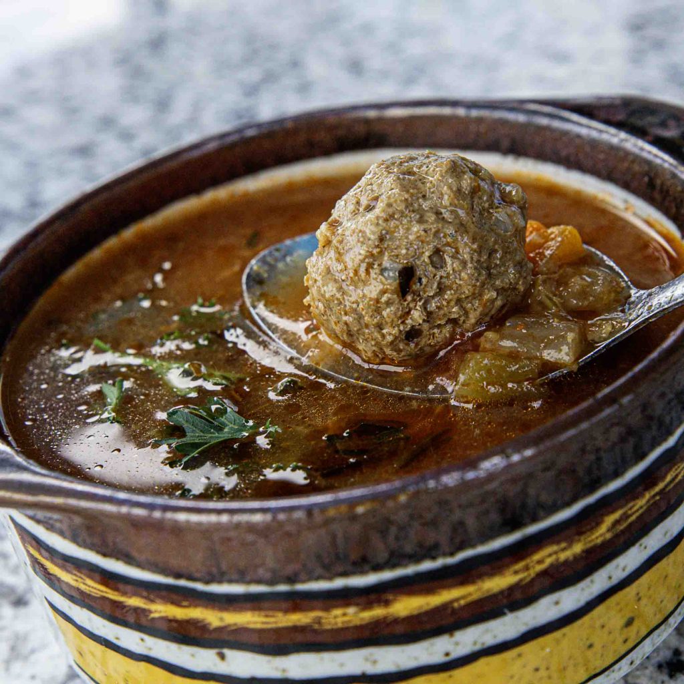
What's the actual width across the diced carrot at (552, 246)? Roughly is fine. Write numbers in words.
One centimetre

Measure longest side of the parsley leaf at (210, 428). Roughly is fine. Write numbers in words.
Two centimetres

Judging by the image, how wide do you think the meatball at (417, 256) is? Roughly is fine. Write numbers in words.
Four centimetres

How far is the diced carrot at (552, 246) from the meatball at (417, 256)? Roughly is fine. Write numbers in words.
Four centimetres

How much distance separates the camera from the parsley leaf at (210, 428)? Roughly is fine. Write numbers in words.
Twenty-four centimetres

